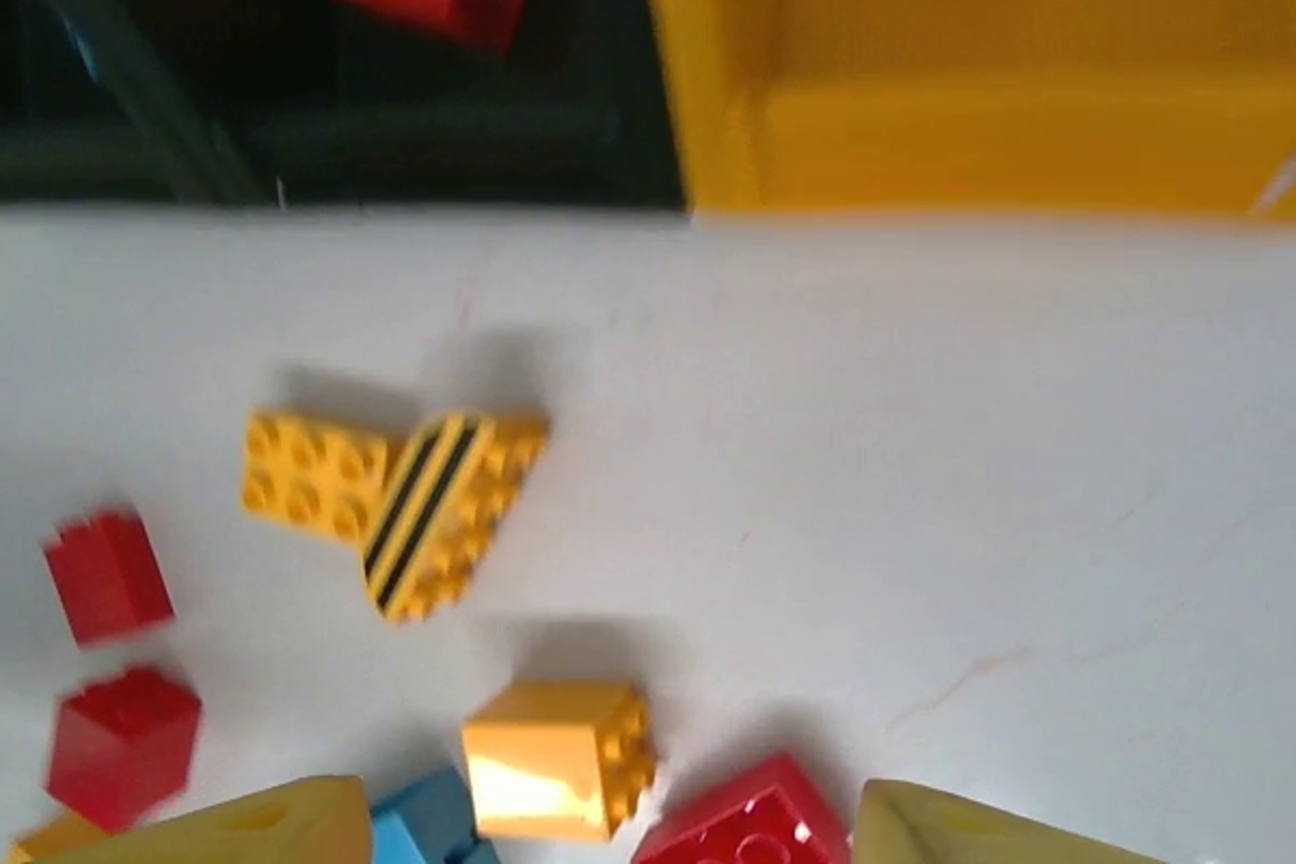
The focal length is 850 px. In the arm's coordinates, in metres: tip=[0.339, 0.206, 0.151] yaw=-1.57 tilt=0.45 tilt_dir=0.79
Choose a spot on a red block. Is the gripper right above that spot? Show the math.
Red block: pixel (750, 852)
Going straight down, the gripper lands at: (779, 571)
Error right in the picture ≈ -0.001 m
Error up in the picture ≈ -0.068 m
Picture right, in the arm's axes = (cos(yaw), sin(yaw)) = (cos(-1.57), sin(-1.57)) = (0.001, -1.000)
Picture up, in the arm's axes = (-sin(yaw), cos(yaw)) = (1.000, 0.001)
Move = error right × picture right + error up × picture up = -0.001 × (0.001, -1.000) + (-0.068) × (1.000, 0.001) = (-0.068, 0.001) m
New position = tip + move = (0.339, 0.206) + (-0.068, 0.001) = (0.271, 0.207) m
Distance to move = √((-0.068)² + 0.001²) = 0.068 m
Lined up (within 0.02 m)? 0.068 ≥ 0.02, so no
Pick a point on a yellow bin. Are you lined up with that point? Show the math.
Yellow bin: pixel (813, 104)
Going straight down, the gripper lands at: (779, 571)
Error right in the picture ≈ 0.009 m
Error up in the picture ≈ 0.100 m
Picture right, in the arm's axes = (cos(yaw), sin(yaw)) = (cos(-1.57), sin(-1.57)) = (0.001, -1.000)
Picture up, in the arm's axes = (-sin(yaw), cos(yaw)) = (1.000, 0.001)
Move = error right × picture right + error up × picture up = 0.009 × (0.001, -1.000) + 0.100 × (1.000, 0.001) = (0.100, -0.009) m
New position = tip + move = (0.339, 0.206) + (0.100, -0.009) = (0.439, 0.197) m
Distance to move = √(0.100² + (-0.009)²) = 0.100 m
Lined up (within 0.02 m)? 0.100 ≥ 0.02, so no
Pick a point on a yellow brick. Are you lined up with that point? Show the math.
Yellow brick: pixel (558, 752)
Going straight down, the gripper lands at: (779, 571)
Error right in the picture ≈ -0.049 m
Error up in the picture ≈ -0.044 m
Picture right, in the arm's axes = (cos(yaw), sin(yaw)) = (cos(-1.57), sin(-1.57)) = (0.001, -1.000)
Picture up, in the arm's axes = (-sin(yaw), cos(yaw)) = (1.000, 0.001)
Move = error right × picture right + error up × picture up = -0.049 × (0.001, -1.000) + (-0.044) × (1.000, 0.001) = (-0.044, 0.049) m
New position = tip + move = (0.339, 0.206) + (-0.044, 0.049) = (0.295, 0.255) m
Distance to move = √((-0.044)² + 0.049²) = 0.066 m
Lined up (within 0.02 m)? 0.066 ≥ 0.02, so no
